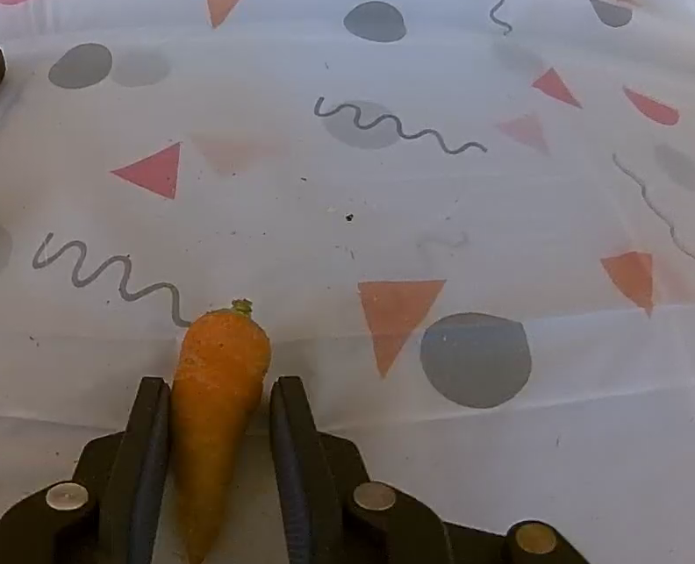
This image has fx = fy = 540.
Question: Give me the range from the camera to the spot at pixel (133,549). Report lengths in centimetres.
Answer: Roughly 6.9 centimetres.

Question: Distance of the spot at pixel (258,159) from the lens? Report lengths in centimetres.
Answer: Roughly 17.9 centimetres.

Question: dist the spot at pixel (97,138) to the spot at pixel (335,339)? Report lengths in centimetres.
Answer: Roughly 11.9 centimetres.

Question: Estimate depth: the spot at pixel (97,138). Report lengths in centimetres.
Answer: Roughly 17.9 centimetres.

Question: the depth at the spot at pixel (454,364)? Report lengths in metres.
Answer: Roughly 0.137 metres.

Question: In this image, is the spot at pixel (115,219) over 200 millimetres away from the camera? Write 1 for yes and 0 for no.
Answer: 0

